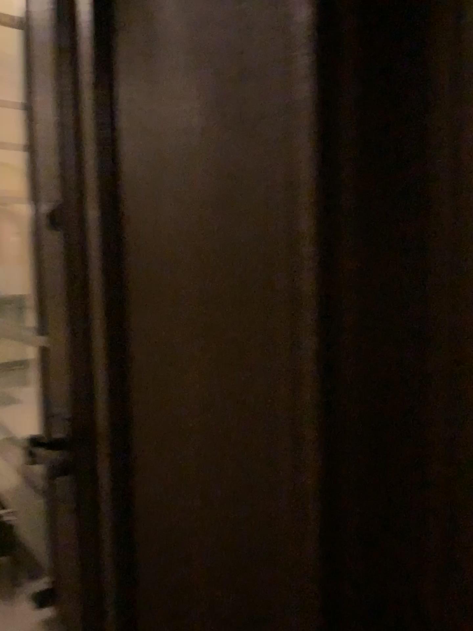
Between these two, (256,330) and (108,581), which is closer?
(256,330)

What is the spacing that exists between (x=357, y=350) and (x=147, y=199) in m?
0.40

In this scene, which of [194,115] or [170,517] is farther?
[170,517]

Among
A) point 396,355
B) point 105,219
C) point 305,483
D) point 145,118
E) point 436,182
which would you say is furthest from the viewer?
point 105,219

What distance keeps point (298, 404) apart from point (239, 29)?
1.46ft

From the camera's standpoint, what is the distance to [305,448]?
0.59m

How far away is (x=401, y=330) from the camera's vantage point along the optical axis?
485 mm

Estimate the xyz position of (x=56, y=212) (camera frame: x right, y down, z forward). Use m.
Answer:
(-0.34, -0.19, 1.01)

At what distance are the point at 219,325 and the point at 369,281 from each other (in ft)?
0.73

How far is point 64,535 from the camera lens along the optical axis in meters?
1.08

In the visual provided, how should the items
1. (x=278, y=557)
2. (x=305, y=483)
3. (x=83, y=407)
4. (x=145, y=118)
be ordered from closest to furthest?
(x=305, y=483) < (x=278, y=557) < (x=145, y=118) < (x=83, y=407)

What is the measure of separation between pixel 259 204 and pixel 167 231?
0.17 m

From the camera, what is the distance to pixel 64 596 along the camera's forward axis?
1.10m

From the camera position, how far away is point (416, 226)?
465mm

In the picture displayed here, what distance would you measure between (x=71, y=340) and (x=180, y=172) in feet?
1.46

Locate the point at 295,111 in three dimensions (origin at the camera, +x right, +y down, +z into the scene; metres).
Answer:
(0.06, -0.21, 0.56)

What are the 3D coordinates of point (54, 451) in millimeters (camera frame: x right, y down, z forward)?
(-365, 287, 1059)

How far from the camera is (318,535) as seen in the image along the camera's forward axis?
0.58 meters

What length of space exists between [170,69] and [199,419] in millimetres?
489

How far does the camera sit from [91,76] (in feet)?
2.80

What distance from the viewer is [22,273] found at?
1.13m

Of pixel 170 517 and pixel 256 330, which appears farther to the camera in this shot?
pixel 170 517

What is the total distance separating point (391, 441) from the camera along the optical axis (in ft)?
1.66
